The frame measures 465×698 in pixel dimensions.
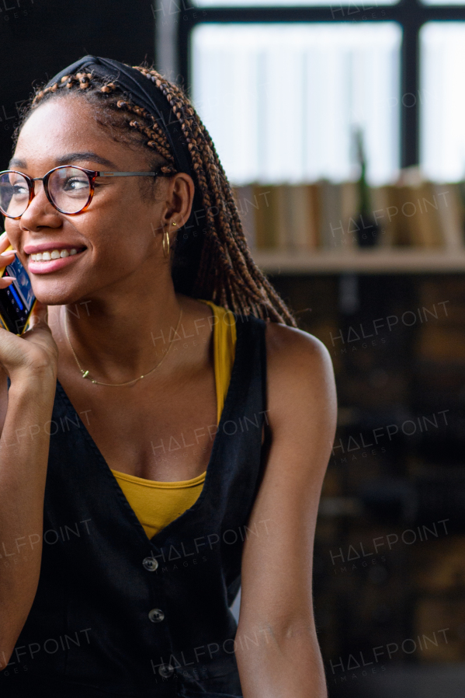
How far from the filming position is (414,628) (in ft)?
11.9

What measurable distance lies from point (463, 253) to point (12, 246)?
230cm

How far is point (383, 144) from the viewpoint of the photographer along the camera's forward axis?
4022 mm

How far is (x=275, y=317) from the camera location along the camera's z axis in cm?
157

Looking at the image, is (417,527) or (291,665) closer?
(291,665)

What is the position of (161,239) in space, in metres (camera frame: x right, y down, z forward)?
(-0.08, -0.13, 1.39)

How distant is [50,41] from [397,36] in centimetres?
122

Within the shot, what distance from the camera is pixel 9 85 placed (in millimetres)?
3415

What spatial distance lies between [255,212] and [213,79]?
72cm

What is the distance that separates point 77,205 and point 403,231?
2.39 m

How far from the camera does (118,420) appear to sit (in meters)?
1.36

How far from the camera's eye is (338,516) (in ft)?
11.7

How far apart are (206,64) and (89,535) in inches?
116

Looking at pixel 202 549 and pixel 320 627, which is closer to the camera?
pixel 202 549

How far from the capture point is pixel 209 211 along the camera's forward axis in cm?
149

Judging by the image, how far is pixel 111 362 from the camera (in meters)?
1.41

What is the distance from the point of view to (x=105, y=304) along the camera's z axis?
1.39 m

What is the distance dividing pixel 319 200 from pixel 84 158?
2274mm

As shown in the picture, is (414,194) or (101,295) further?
(414,194)

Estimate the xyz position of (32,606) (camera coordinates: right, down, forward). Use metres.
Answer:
(-0.22, 0.28, 1.26)

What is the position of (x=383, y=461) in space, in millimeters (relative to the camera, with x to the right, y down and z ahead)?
(452, 339, 3620)
